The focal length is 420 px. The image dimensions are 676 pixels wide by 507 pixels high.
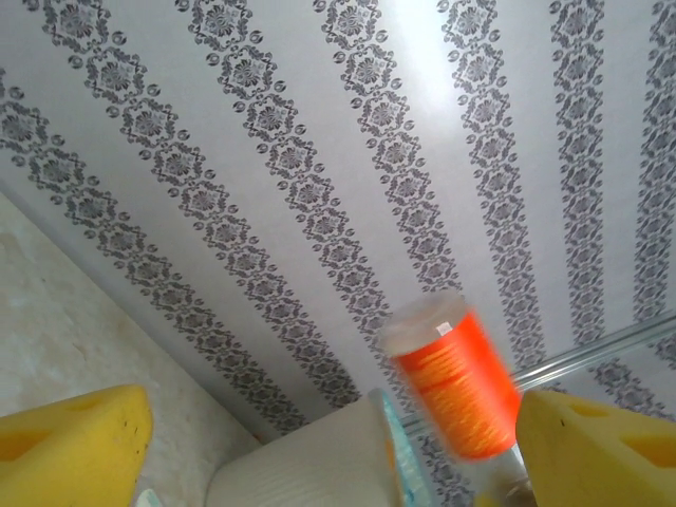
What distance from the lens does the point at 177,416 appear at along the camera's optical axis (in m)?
0.650

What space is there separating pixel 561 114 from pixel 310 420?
2.464 ft

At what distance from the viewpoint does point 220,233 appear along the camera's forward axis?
606mm

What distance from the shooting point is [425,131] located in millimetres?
572

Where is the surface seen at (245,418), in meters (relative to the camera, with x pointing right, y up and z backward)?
(-0.178, -0.338, -0.865)

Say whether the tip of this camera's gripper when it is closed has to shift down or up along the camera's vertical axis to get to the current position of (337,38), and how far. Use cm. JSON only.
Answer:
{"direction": "up", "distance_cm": 29.1}

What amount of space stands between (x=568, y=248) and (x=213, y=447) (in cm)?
72.3

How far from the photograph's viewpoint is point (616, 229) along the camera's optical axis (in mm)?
748

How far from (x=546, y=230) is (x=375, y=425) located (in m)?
0.443

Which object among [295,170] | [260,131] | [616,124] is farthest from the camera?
[616,124]

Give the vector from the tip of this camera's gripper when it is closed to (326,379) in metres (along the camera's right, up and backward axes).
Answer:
(-0.009, -0.214, -0.747)

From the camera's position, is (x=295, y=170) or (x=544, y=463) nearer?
(x=544, y=463)

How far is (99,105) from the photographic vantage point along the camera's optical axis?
478mm

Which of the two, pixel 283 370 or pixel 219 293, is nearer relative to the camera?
pixel 219 293

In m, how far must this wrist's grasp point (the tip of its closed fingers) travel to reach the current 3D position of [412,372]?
0.152

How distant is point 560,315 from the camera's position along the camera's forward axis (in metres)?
0.858

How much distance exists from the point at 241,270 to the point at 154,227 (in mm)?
143

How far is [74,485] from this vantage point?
0.068m

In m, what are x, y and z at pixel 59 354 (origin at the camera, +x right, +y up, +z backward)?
(-0.320, -0.115, -0.485)

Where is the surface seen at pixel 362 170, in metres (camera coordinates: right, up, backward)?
(0.045, 0.122, -0.590)

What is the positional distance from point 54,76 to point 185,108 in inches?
5.47

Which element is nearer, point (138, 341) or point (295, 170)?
point (295, 170)

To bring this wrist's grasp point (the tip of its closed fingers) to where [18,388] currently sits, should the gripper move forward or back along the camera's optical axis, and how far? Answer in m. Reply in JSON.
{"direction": "forward", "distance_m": 0.325}

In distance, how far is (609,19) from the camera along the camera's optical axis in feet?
1.750

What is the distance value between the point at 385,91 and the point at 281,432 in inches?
29.02

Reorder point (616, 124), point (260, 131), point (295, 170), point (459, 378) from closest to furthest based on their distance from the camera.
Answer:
point (459, 378), point (260, 131), point (295, 170), point (616, 124)

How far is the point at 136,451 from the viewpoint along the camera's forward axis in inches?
3.49
